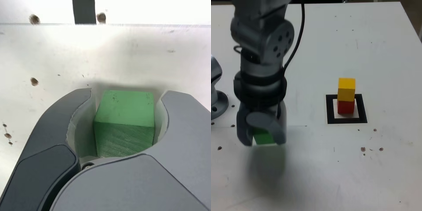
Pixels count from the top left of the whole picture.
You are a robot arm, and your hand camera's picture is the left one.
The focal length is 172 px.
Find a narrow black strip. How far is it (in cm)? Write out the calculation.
Position in the image: (84, 11)
Opposite edges: (73, 12), (95, 11)
Size in pixels = sqrt((95 - 73)^2 + (12 - 11)^2) = 22 px
Physical size: about 1.9 cm
Depth = focal length * physical size / size in pixels = 172 * 1.9 / 22 = 14.9 cm
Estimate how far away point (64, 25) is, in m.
0.159
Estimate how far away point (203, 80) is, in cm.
15.9
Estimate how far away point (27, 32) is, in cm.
17.1
